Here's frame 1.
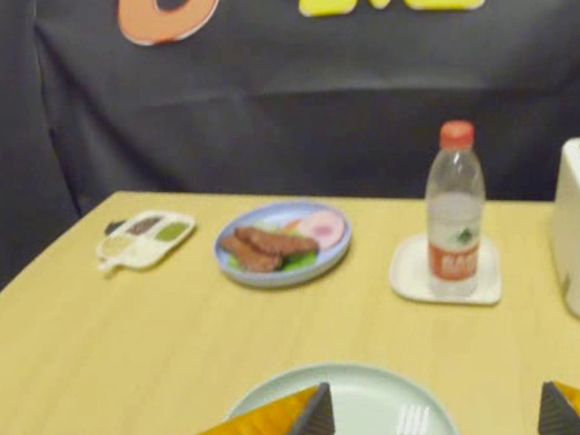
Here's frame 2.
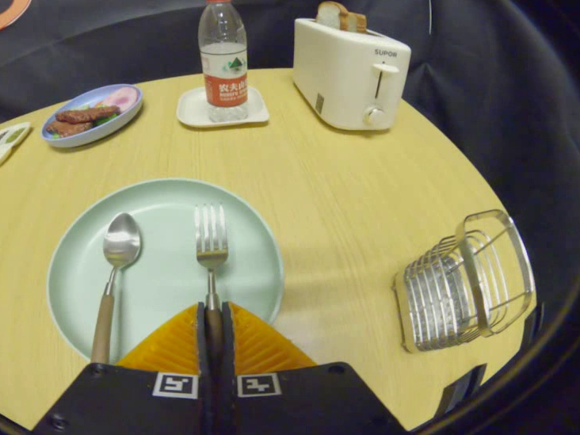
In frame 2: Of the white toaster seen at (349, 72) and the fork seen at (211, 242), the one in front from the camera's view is the fork.
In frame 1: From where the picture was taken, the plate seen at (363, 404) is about thirty-five centimetres away.
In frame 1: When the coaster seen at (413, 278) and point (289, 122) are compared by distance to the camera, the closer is the coaster seen at (413, 278).
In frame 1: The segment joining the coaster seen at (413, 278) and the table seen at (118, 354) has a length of forty centimetres.
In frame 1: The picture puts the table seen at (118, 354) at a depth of forty-seven centimetres.
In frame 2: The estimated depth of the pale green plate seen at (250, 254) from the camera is twenty-two centimetres.
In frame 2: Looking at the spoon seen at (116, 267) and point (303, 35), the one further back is point (303, 35).
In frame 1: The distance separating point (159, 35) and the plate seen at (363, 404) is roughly eighty-nine centimetres.
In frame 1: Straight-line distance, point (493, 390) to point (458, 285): sixteen centimetres.
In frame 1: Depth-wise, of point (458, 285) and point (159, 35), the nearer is point (458, 285).
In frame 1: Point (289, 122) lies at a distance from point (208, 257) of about thirty-five centimetres.
